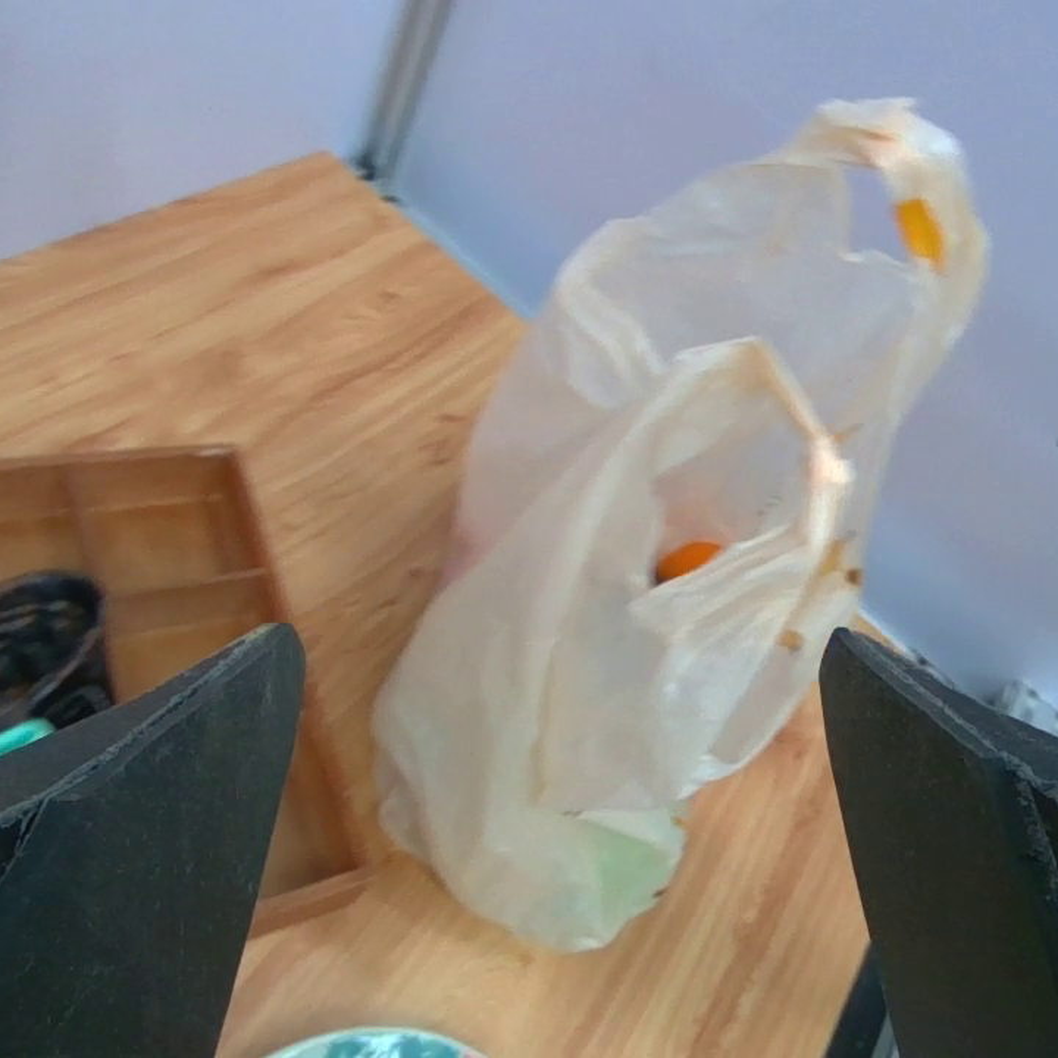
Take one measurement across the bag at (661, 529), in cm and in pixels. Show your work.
Real size ≈ 39.8 cm
Opposite edges: (507, 927), (826, 105)
Apparent size = sqrt((826 - 507)^2 + (927 - 105)^2) = 882 px
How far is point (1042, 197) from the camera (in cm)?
61.1
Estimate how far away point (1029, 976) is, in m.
0.084
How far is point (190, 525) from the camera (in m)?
0.558
